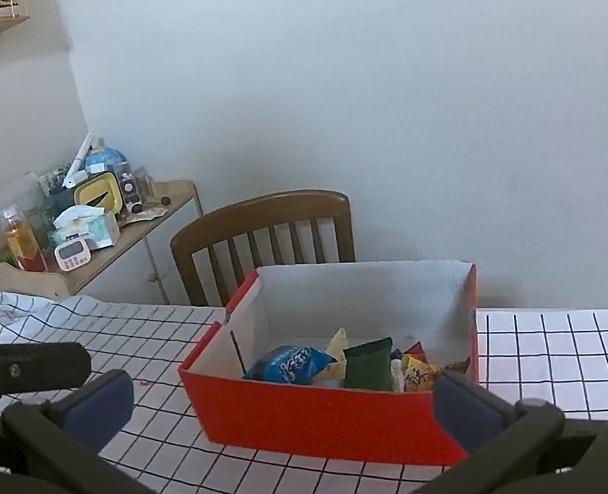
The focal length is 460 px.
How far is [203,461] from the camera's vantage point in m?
0.45

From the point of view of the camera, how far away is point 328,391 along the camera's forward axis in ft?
1.21

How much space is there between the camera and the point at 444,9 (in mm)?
1001

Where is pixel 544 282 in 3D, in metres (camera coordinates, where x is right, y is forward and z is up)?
(0.713, 1.238, -0.099)

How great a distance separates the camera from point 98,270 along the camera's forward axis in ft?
3.12

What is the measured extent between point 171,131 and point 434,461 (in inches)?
47.74

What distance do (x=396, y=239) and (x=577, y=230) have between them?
0.54 meters

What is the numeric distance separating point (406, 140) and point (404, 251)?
0.32 meters

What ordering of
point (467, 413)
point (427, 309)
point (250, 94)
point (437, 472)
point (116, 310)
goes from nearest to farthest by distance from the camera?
point (467, 413) < point (437, 472) < point (427, 309) < point (116, 310) < point (250, 94)

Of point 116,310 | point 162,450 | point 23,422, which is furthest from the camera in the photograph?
point 116,310

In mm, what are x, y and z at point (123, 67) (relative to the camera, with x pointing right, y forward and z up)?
(-549, 1276, 559)

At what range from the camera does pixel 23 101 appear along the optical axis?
1.11 meters

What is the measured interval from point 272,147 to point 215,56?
1.017 ft

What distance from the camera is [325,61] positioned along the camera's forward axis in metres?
1.14

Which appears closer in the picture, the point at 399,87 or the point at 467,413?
the point at 467,413

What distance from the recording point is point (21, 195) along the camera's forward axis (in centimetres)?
104.9

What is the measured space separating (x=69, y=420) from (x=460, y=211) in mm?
1239

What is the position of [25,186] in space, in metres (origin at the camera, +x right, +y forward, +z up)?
(-0.735, 1.066, 0.167)

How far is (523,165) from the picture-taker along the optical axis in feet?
3.67

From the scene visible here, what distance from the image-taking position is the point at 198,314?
738 mm

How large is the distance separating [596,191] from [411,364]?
992 millimetres

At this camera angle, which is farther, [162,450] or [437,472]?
[162,450]

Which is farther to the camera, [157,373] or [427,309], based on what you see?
[157,373]
